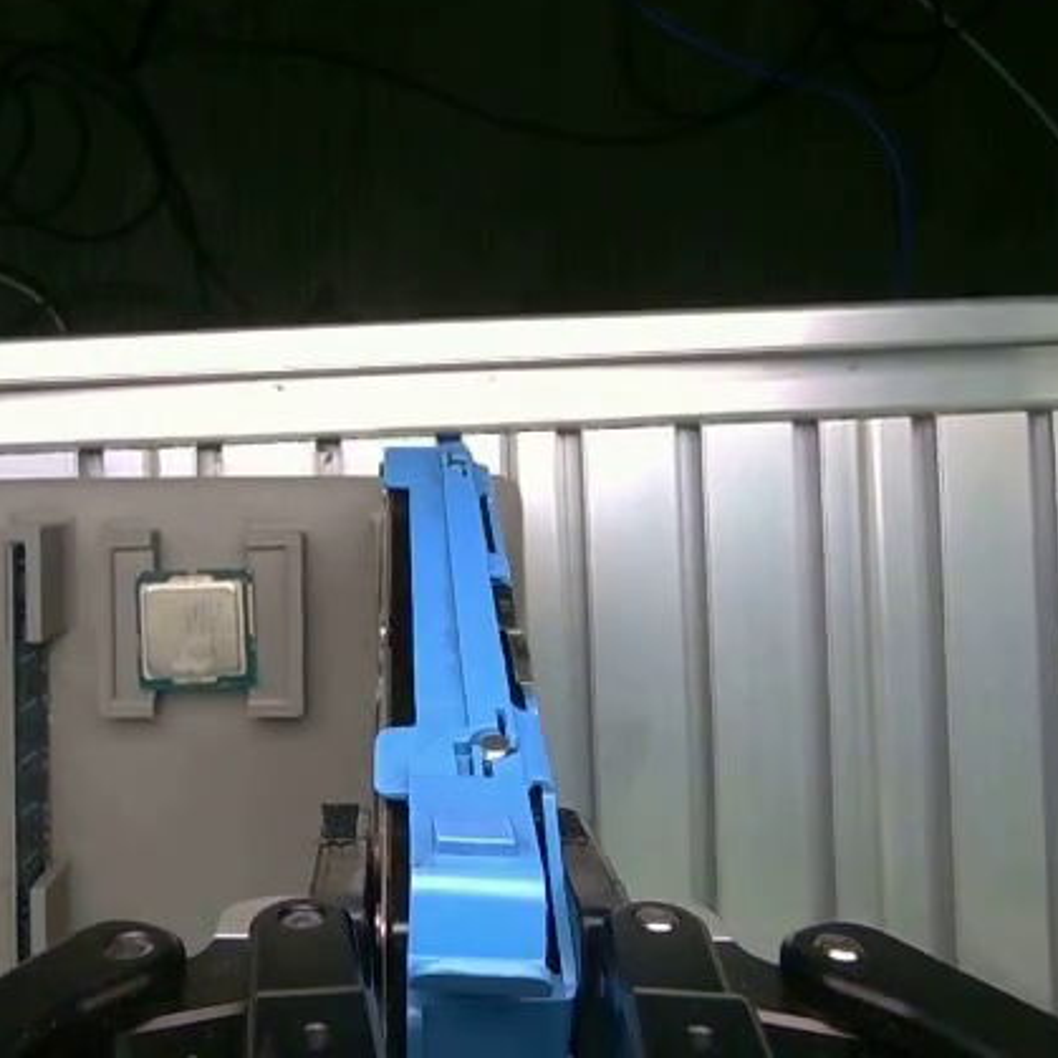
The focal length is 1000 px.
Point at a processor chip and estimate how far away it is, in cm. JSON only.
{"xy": [193, 614], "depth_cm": 31.2}
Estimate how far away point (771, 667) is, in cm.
33.4
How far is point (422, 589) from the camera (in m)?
0.180
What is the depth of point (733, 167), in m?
1.185
